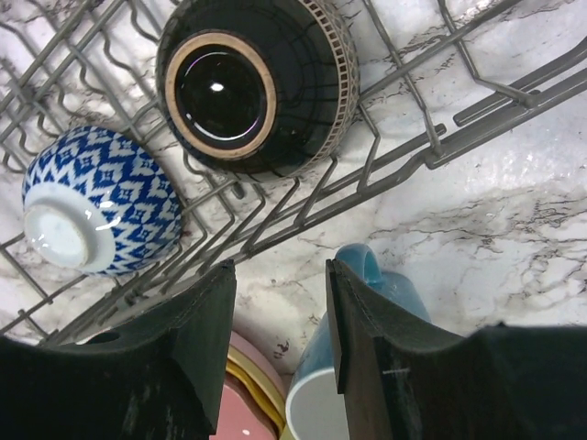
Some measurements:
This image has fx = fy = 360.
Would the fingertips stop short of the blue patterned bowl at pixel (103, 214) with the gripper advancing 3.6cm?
Yep
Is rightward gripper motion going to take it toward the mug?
Yep
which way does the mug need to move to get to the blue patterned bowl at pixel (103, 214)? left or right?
left
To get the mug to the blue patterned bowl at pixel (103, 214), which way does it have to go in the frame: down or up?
up
